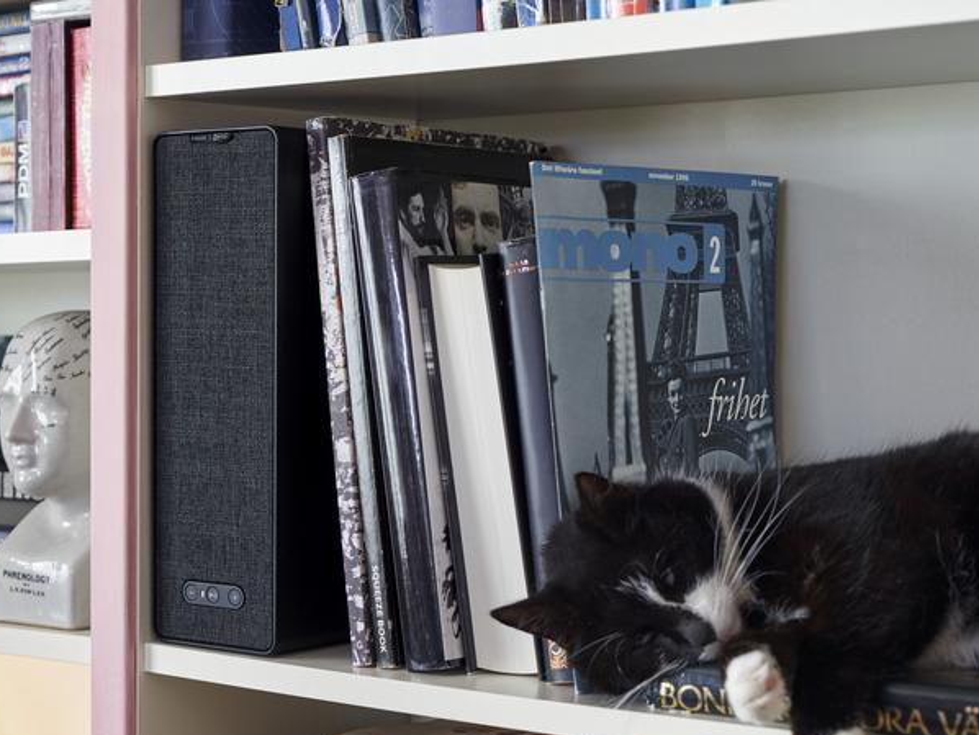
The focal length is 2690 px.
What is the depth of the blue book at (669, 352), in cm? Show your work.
Edge pixels: (564, 163), (564, 501)
Physical span: about 18.1 cm
Span in the image = 501 - 163 = 338 px
Distance from the camera = focal length * physical span / span in the image = 2690 * 18.1 / 338 = 144.1 cm
